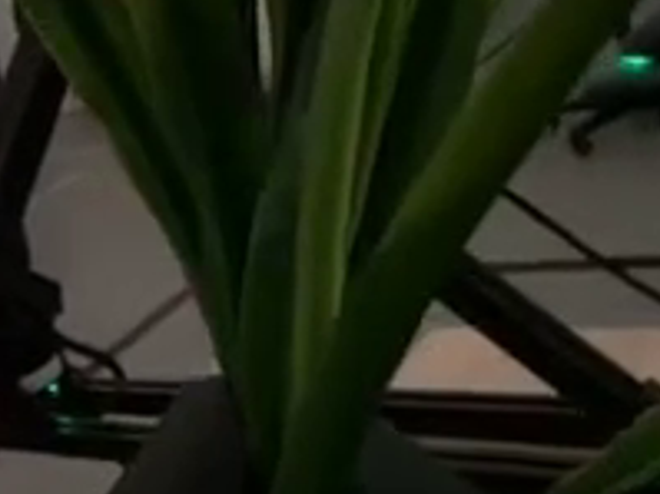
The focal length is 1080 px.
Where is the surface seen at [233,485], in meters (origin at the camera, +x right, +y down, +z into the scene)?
(-0.007, 0.018, 0.080)

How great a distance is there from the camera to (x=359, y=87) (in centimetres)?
8.3

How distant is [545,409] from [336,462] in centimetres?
52.9

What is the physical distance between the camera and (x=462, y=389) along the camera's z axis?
0.648 meters

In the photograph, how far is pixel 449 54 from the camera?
0.088m

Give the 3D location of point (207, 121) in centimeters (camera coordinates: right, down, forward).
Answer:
(-1.0, -1.0, 8.9)

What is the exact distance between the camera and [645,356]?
65.8cm

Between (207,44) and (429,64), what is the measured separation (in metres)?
0.018

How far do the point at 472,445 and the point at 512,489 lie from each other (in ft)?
0.144

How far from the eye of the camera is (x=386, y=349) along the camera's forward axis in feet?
0.253

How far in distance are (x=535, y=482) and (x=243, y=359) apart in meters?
0.485

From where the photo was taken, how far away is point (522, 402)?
61.0cm

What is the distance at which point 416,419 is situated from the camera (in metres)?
0.633

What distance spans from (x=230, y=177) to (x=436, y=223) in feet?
0.074

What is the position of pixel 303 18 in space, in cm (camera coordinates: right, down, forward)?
(-0.2, -1.9, 8.9)

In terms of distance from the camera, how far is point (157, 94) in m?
0.089

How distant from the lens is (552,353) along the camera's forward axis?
512mm
